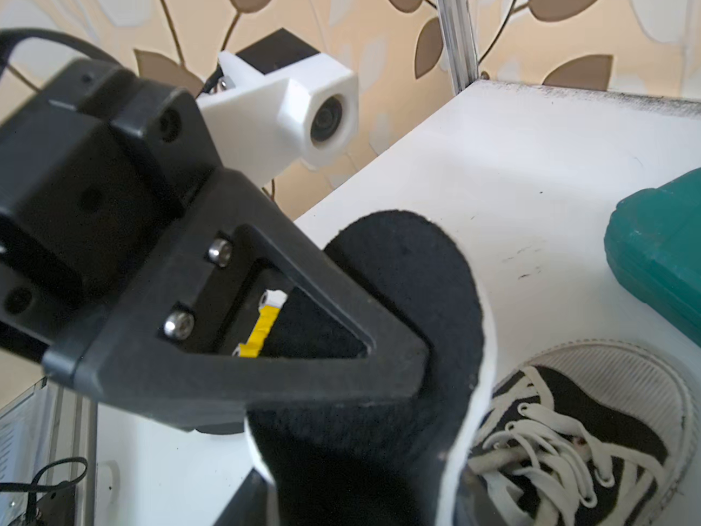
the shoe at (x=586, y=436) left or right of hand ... right
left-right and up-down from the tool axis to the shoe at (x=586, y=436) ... right: 11.9cm, down: 6.2cm
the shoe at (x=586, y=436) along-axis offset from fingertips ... 7.0cm
